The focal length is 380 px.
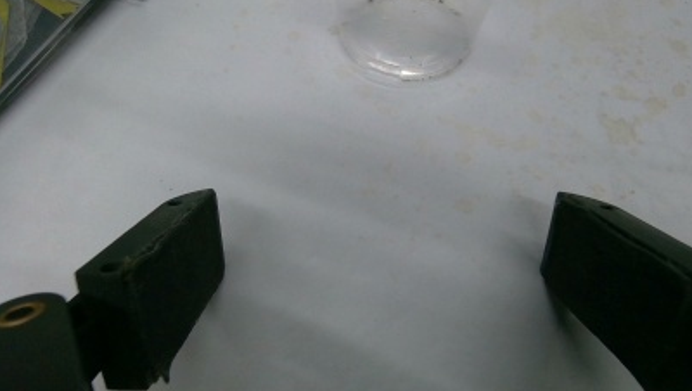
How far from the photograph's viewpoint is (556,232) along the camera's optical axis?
8.5cm

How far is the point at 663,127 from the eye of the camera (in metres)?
0.12

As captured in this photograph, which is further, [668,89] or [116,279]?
[668,89]

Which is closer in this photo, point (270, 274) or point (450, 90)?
point (270, 274)

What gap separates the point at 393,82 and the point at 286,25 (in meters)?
0.05

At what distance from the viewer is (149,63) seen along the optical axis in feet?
0.44

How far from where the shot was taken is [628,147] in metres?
0.12

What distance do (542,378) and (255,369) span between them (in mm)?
70

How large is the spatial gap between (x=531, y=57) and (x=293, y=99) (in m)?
0.09

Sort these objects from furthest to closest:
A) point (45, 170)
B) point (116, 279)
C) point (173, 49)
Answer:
point (173, 49)
point (45, 170)
point (116, 279)

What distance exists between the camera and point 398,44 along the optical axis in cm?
13.3

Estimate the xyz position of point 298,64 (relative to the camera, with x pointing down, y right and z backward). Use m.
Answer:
(-0.047, -0.017, -0.135)

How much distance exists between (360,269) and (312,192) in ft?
0.09

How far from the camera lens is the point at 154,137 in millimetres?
121

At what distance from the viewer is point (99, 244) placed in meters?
0.10

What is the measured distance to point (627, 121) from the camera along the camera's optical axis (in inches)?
4.91

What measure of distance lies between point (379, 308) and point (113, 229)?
7.8 centimetres

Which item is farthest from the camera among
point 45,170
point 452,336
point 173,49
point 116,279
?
point 173,49

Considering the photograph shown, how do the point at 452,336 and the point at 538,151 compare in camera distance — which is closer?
the point at 452,336

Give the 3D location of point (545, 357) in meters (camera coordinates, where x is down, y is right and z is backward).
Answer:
(0.041, 0.050, -0.093)

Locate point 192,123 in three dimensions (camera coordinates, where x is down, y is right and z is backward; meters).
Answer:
(-0.023, -0.050, -0.123)

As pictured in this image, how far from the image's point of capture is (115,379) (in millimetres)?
61

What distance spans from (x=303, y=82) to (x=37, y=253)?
94 millimetres
